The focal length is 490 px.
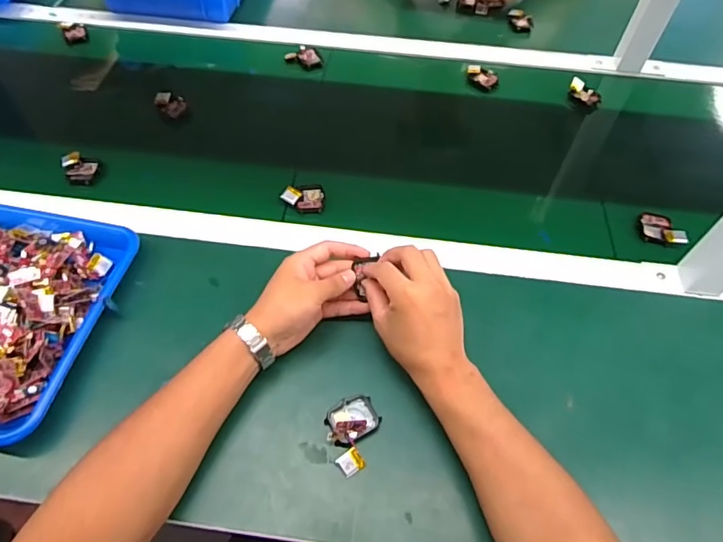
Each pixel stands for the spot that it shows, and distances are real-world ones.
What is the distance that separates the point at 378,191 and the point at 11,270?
3.403ft

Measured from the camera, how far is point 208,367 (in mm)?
429

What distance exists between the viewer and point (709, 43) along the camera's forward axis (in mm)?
2035

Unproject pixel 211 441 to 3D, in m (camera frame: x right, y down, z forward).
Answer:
(-0.133, 0.152, 0.434)

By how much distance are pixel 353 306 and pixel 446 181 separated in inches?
35.28

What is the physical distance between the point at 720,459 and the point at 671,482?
2.26 inches

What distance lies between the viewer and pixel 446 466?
0.44 m

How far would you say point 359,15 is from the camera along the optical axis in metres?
0.92

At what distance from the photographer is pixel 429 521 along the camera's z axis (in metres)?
0.42

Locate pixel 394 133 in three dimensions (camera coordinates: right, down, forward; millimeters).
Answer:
(89, -377, 1340)

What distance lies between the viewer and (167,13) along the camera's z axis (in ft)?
2.77

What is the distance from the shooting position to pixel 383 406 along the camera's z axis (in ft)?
1.54

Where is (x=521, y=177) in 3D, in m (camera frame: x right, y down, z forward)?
(0.400, -0.233, 1.223)

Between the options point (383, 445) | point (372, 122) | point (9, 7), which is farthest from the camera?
point (372, 122)

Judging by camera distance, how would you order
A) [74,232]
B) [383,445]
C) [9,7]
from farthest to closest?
1. [9,7]
2. [74,232]
3. [383,445]

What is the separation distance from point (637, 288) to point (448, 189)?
80.5 cm

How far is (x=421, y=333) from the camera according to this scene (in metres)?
0.43

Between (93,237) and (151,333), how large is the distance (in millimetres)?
137

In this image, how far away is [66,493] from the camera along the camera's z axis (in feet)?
1.20

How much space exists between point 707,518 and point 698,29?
7.560ft

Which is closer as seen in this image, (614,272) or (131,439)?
(131,439)

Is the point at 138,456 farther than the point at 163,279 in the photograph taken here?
No

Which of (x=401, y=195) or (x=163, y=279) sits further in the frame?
(x=401, y=195)
